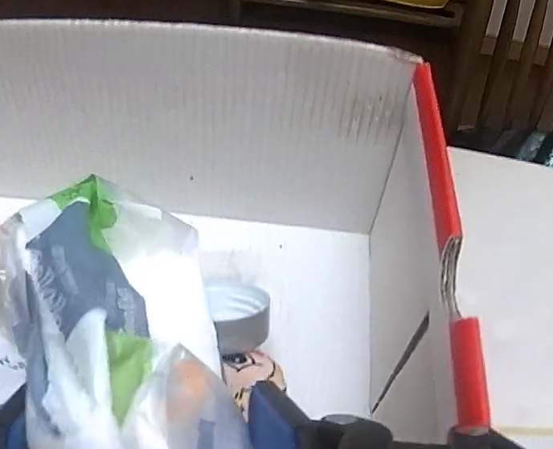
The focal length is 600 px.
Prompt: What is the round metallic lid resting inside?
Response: A white cardboard box

Prompt: Depth to point column 440, row 438, please. Tell me briefly.
Response: Its depth is about 15.4 cm.

Prompt: distance camera point column 132, row 433
Tell me briefly.
Response: 11.1 cm or so.

Prompt: Based on this photo, what's the distance between the spot at column 103, row 347 and point column 512, row 251? Tell me briefly.
Response: Best guess: 26.7 cm.

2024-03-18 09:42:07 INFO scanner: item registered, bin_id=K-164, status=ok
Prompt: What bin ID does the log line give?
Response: The bin ID in the log line is K-164.

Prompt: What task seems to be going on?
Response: The gripper seems to be handling small items inside an open box.

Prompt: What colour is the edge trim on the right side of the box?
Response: Red

